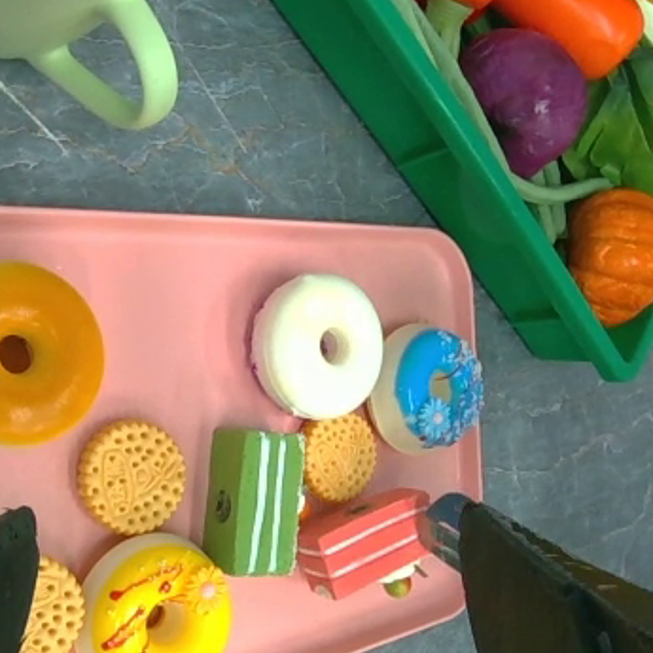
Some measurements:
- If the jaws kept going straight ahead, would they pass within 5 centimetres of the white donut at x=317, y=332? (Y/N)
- N
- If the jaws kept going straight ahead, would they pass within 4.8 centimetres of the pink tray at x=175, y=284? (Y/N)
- N
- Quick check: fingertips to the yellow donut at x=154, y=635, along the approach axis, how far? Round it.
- about 5 centimetres
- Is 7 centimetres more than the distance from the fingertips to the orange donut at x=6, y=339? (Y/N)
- N
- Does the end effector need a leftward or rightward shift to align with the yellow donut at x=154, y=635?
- left
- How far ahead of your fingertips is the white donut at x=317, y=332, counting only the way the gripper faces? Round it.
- about 17 centimetres
